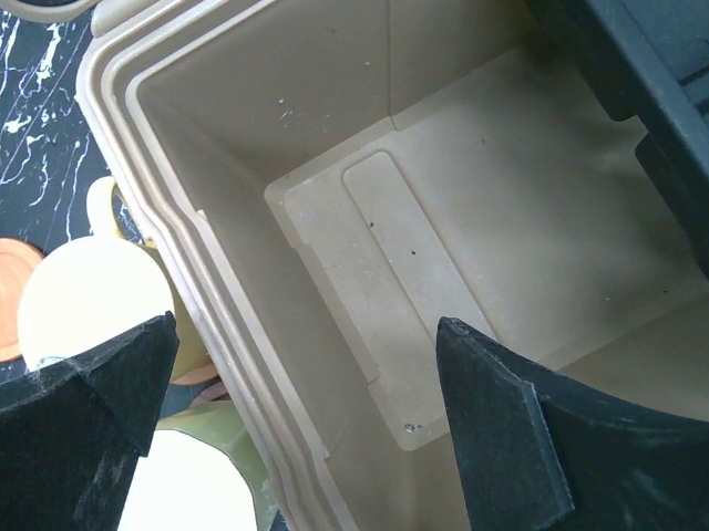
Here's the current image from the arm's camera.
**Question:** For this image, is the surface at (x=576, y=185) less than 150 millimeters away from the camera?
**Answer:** no

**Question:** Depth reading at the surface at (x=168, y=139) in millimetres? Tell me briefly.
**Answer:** Looks like 179 millimeters.

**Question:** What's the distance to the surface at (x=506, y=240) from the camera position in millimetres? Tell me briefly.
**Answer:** It's 313 millimeters away.

